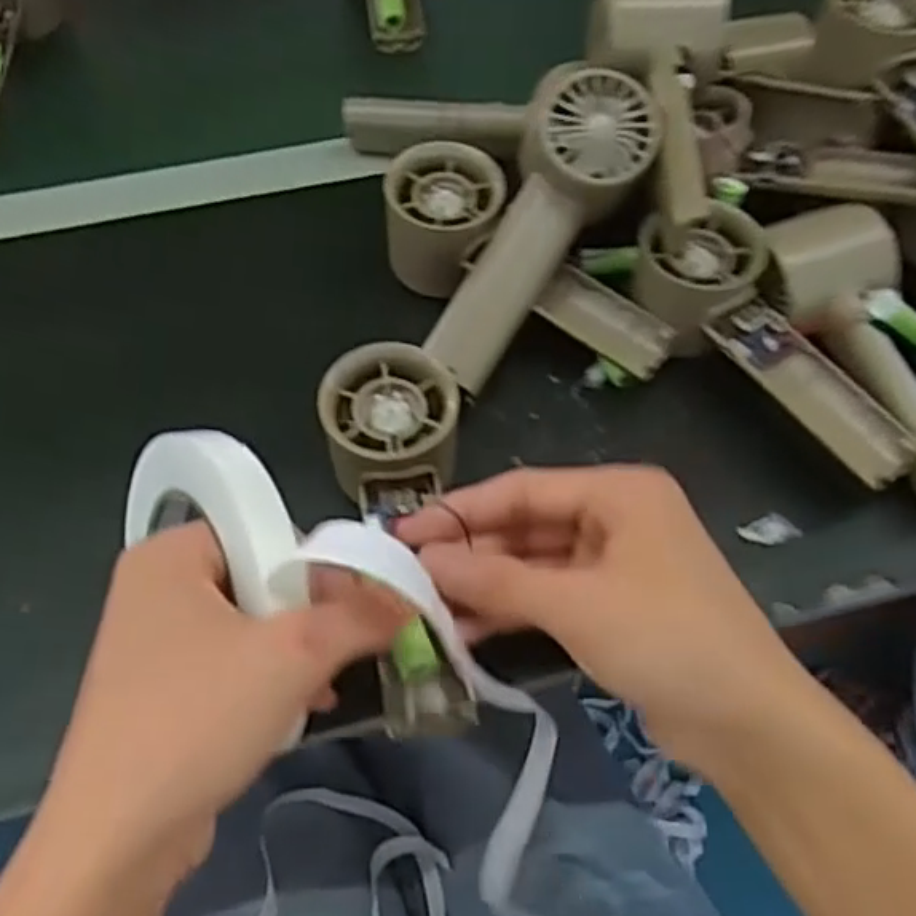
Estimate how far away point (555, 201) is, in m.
0.40
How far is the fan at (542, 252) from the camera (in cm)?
44.8
